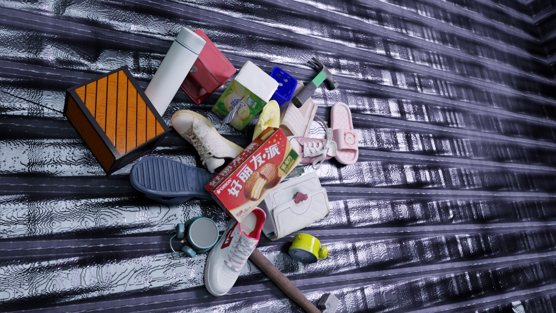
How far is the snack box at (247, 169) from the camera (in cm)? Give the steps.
Edges: (220, 206), (288, 140)
Actual size parallel to the image plane ≈ 23.8 cm
Apparent size = √((288 - 220)² + (206 - 140)²) = 95 px
Focal length ≈ 400 px
Depth = focal length × actual size / apparent size = 400 × 23.8 / 95 = 100.2 cm
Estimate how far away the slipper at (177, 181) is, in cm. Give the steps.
Edges: (130, 174), (212, 198)
Actual size parallel to the image plane ≈ 20.9 cm
Apparent size = √((212 - 130)² + (198 - 174)²) = 85 px
Depth = focal length × actual size / apparent size = 400 × 20.9 / 85 = 98.4 cm
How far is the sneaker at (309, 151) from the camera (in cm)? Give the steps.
Edges: (289, 140), (332, 130)
Actual size parallel to the image plane ≈ 12.9 cm
Apparent size = √((332 - 289)² + (140 - 130)²) = 44 px
Depth = focal length × actual size / apparent size = 400 × 12.9 / 44 = 117.3 cm
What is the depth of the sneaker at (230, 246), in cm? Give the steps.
Edges: (258, 207), (208, 291)
Actual size parallel to the image plane ≈ 24.1 cm
Apparent size = √((258 - 208)² + (291 - 207)²) = 98 px
Depth = focal length × actual size / apparent size = 400 × 24.1 / 98 = 98.4 cm
